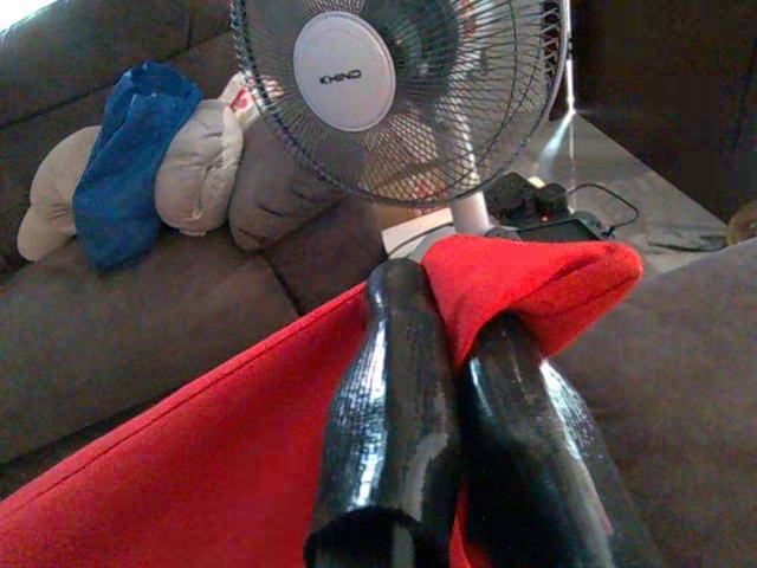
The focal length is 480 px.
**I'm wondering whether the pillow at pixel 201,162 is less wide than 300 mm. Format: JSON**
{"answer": true}

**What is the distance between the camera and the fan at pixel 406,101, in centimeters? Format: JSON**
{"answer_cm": 45.9}

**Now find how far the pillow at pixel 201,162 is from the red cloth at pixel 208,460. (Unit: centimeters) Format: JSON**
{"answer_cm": 79.7}

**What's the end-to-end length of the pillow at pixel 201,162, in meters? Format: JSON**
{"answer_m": 0.244}

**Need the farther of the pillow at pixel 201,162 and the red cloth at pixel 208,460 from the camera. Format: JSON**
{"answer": "pillow"}

